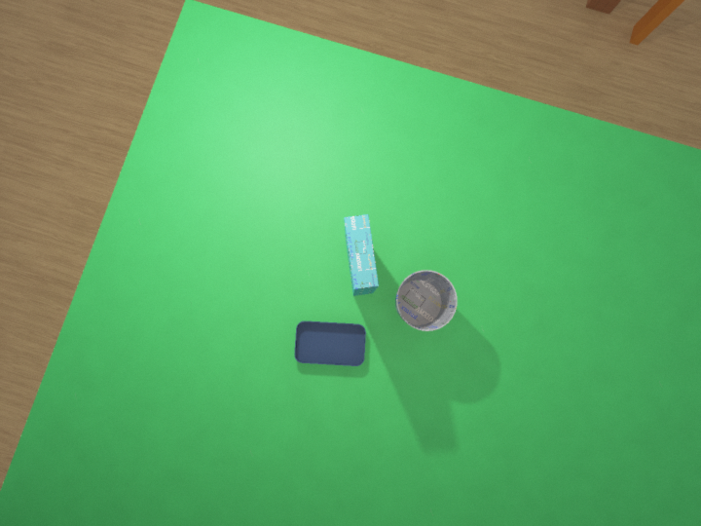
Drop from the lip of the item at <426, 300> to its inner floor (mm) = 96 mm
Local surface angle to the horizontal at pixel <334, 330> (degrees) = 0 deg
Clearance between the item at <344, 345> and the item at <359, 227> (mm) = 51 mm
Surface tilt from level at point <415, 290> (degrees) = 0 deg
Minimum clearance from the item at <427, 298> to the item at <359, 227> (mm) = 36 mm
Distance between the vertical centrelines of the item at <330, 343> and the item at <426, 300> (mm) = 180 mm
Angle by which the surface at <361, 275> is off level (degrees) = 0 deg
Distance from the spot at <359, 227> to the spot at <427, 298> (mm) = 247 mm
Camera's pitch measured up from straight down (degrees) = 7 deg
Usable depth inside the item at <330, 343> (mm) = 17 mm
